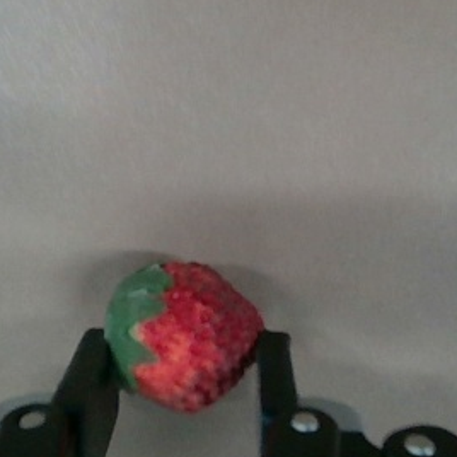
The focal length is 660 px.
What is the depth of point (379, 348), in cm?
16.7
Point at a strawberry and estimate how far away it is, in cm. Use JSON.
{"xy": [188, 336], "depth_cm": 14.5}
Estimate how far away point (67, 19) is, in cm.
16.7
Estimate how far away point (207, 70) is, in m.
0.167
